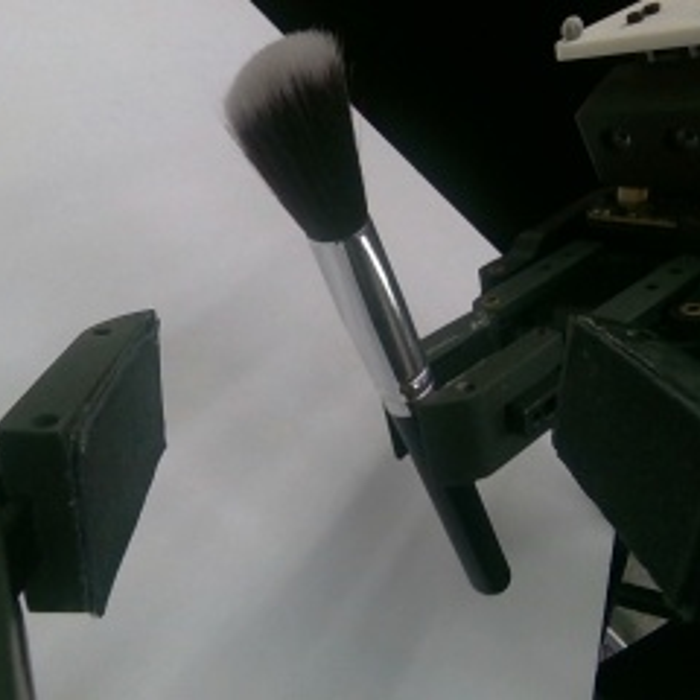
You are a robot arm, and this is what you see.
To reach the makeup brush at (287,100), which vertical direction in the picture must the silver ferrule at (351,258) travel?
up
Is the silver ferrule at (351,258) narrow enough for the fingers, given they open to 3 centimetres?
yes
